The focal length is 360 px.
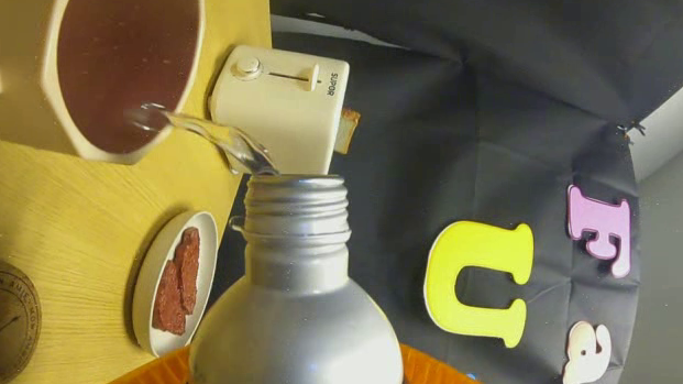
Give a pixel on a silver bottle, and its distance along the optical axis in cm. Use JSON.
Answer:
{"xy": [293, 331], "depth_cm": 8.5}

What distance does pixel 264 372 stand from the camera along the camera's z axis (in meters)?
0.079

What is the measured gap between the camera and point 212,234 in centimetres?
38.2

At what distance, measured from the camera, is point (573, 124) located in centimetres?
100.0

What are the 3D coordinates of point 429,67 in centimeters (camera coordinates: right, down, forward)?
(25.2, -39.1, 92.5)

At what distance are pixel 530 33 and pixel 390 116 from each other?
50.2cm

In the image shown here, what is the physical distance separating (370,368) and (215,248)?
1.125 feet

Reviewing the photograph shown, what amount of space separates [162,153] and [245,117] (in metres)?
0.121

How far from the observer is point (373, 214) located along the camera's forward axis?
74.0 centimetres

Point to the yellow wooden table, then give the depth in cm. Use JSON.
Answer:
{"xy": [62, 221], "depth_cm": 16.2}

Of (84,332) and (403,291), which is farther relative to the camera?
(403,291)

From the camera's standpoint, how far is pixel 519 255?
0.777 m

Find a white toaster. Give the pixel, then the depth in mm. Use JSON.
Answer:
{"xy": [282, 107], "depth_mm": 379}

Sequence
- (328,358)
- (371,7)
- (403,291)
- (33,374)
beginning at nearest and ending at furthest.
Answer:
(328,358)
(33,374)
(403,291)
(371,7)

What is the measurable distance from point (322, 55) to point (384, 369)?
90.9 cm

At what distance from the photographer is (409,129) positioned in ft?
2.754

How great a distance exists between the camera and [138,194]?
0.838 ft

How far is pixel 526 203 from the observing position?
84.1cm

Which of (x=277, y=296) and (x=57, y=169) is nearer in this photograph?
(x=277, y=296)

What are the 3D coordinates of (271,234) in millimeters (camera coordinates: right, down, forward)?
(-18, 13, 91)

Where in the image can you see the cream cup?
[83,45]

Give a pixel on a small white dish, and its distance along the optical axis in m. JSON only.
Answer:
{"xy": [176, 281], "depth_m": 0.309}
